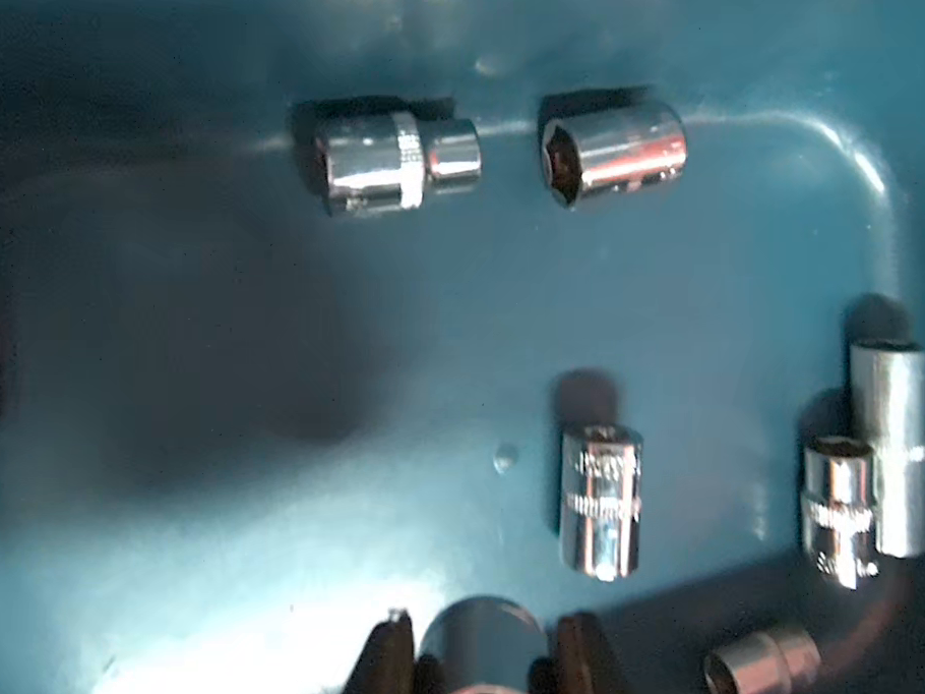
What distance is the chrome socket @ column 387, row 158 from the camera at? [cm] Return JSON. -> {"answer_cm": 12.2}
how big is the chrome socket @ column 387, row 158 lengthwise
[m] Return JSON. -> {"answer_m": 0.030}
